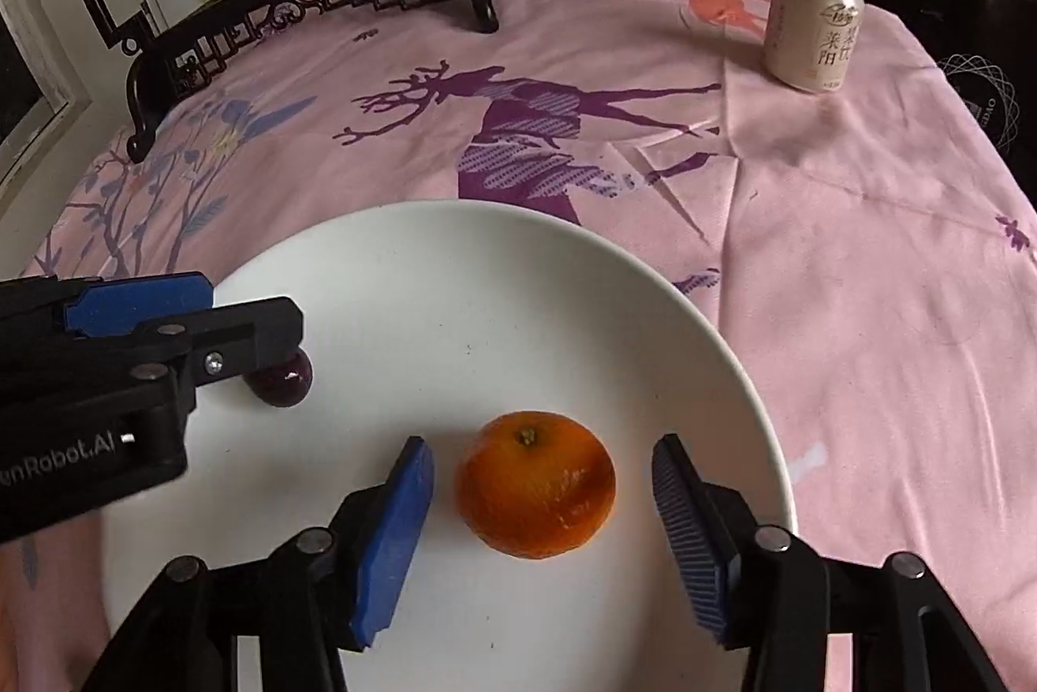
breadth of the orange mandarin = 43 millimetres
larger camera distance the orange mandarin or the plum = the plum
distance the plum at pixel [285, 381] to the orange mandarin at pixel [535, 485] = 104 millimetres
